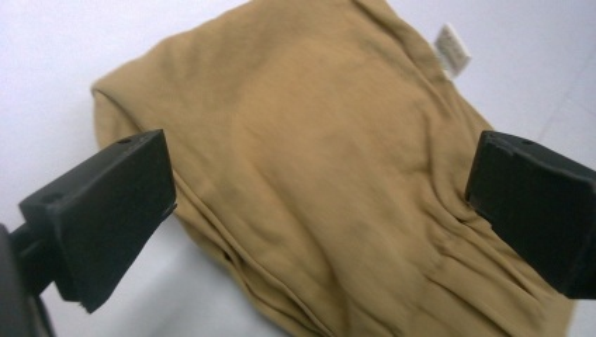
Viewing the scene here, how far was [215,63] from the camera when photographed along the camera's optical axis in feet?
0.508

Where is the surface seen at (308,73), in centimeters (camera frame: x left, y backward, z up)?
(-0.6, -17.0, 5.3)

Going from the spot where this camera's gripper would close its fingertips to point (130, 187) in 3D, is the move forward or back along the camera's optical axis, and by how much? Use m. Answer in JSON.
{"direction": "back", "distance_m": 0.037}

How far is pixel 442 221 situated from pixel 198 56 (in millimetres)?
144

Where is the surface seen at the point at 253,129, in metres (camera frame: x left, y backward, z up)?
(0.022, -0.150, 0.019)

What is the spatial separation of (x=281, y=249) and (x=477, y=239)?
0.313 ft

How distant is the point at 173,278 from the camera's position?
0.128 metres

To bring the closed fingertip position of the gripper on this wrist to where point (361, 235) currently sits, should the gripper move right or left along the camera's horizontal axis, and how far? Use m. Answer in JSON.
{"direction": "right", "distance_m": 0.020}

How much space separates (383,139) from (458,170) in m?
0.042

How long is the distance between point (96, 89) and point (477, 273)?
0.182 metres

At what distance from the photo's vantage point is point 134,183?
0.236 feet

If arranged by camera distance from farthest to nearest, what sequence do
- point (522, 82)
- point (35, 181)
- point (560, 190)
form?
point (522, 82) → point (35, 181) → point (560, 190)

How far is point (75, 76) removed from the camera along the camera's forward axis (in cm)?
16.0

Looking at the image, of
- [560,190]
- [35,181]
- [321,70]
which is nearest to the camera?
[560,190]

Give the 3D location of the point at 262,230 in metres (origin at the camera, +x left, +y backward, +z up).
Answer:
(0.015, -0.129, -0.026)

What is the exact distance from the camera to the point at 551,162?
0.066 metres

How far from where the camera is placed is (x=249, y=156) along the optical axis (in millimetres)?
139

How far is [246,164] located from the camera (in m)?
0.137

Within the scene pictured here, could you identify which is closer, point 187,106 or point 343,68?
point 187,106

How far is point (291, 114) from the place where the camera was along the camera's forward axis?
157 mm

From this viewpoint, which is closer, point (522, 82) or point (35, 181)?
point (35, 181)

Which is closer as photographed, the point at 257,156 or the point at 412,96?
the point at 257,156

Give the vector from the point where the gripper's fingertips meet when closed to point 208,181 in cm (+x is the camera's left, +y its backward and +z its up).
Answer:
(3.9, -1.1, -1.0)

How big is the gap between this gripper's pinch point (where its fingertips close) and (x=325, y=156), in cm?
4.1

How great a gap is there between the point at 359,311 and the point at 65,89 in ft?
0.587

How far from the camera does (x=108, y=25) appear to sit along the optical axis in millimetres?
177

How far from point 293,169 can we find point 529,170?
92 millimetres
